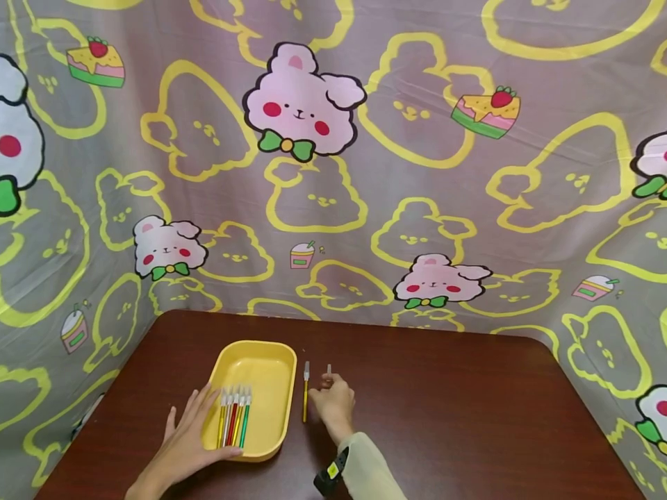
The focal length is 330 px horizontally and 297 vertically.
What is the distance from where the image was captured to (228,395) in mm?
659

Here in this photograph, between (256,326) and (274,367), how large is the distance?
20.3 cm

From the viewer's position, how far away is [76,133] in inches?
18.66

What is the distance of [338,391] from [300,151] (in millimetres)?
475

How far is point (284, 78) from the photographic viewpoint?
511 mm

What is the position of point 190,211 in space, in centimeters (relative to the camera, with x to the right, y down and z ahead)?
(-30.3, -9.0, 67.5)

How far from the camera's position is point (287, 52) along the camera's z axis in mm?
489

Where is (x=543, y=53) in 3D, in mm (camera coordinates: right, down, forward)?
(268, -278, 434)

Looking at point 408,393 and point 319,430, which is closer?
point 319,430

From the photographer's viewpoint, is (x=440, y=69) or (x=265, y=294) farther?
(x=265, y=294)

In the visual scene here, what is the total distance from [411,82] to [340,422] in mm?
583

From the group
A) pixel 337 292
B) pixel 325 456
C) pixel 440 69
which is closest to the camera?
pixel 440 69

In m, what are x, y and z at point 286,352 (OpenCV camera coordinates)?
(-0.099, 0.240, 0.683)

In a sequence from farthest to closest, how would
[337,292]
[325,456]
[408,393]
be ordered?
[337,292], [408,393], [325,456]

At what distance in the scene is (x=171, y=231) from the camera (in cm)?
72.1

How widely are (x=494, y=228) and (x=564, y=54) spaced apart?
293 mm

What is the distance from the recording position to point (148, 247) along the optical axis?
719 millimetres

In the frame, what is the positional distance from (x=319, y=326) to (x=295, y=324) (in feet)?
0.214

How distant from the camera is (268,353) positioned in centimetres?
68.2

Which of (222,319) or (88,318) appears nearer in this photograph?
(88,318)

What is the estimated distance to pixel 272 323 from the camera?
34.01 inches

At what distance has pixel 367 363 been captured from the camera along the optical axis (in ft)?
2.506

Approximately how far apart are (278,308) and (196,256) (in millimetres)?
253
